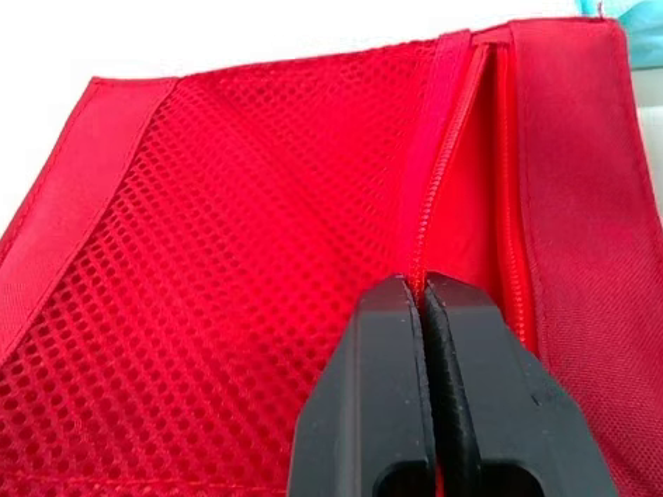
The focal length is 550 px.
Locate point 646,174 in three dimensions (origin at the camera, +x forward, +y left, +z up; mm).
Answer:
(129, -77, 18)

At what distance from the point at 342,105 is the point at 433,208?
2.32 inches

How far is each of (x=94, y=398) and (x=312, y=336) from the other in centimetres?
5.1

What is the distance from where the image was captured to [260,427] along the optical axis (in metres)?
0.115

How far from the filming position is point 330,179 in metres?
0.150

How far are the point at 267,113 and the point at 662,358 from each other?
12.6 cm

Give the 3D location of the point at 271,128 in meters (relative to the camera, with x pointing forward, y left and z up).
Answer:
(0.168, 0.018, 0.036)

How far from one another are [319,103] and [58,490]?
120 millimetres

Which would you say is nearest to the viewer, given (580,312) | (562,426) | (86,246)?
(562,426)

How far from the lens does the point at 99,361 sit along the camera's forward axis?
13.2 centimetres

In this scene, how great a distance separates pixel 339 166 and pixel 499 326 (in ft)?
0.293

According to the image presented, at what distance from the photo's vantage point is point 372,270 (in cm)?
12.8

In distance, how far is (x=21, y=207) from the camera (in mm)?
174

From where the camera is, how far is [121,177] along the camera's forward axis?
168 mm

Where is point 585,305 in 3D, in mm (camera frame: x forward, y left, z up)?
(112, -53, -12)

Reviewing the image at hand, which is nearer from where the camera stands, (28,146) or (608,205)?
(608,205)

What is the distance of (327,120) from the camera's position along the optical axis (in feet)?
0.539

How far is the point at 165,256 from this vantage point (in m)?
0.146

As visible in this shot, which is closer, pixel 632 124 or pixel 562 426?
pixel 562 426

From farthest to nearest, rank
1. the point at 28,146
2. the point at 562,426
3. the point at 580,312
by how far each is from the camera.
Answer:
the point at 28,146 > the point at 580,312 > the point at 562,426

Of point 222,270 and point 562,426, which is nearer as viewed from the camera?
point 562,426

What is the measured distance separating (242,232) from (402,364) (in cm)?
8.7

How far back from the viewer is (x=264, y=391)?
0.388 ft
